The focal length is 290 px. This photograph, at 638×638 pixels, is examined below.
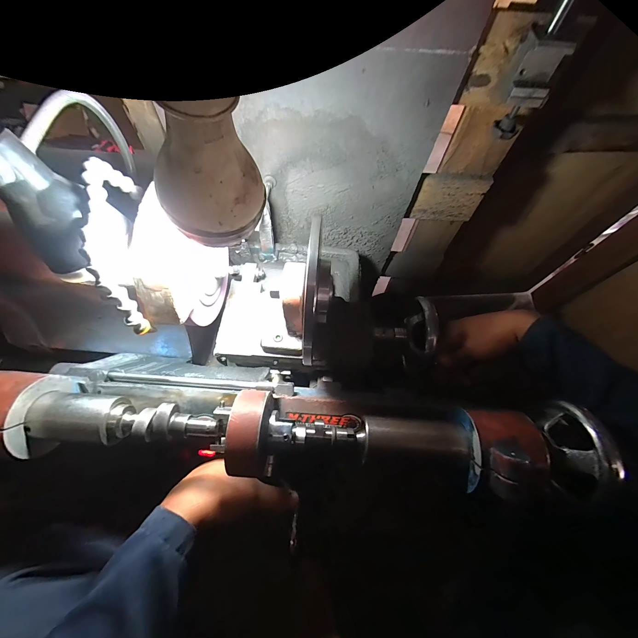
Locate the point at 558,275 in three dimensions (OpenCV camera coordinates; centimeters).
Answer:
(92.7, -16.7, 111.5)

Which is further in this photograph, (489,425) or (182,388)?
(182,388)

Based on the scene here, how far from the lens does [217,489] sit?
317 millimetres

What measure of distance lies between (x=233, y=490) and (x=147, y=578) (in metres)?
0.095

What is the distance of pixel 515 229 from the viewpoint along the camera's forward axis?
1.156 metres

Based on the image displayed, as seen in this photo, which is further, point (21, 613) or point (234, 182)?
point (21, 613)

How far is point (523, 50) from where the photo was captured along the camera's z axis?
36.7cm

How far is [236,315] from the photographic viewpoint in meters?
0.465

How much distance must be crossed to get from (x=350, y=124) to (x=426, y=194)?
0.716 feet

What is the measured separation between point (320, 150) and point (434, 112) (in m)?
0.183

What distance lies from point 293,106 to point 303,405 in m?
0.439

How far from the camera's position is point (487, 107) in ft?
1.436

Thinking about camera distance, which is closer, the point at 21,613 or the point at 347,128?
the point at 21,613

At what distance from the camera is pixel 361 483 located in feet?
2.284

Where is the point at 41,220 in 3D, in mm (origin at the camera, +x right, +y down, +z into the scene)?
(-224, -80, 233)

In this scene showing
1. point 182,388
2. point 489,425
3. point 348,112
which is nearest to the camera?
point 489,425

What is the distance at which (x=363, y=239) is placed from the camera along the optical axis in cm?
67.0

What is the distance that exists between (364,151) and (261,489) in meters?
0.526

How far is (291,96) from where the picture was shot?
0.431m

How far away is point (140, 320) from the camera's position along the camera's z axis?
0.276 m

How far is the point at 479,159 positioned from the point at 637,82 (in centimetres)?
35.5

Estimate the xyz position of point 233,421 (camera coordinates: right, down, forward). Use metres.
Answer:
(-0.078, 0.094, 0.263)

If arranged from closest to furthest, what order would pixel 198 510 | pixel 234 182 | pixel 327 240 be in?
pixel 234 182
pixel 198 510
pixel 327 240
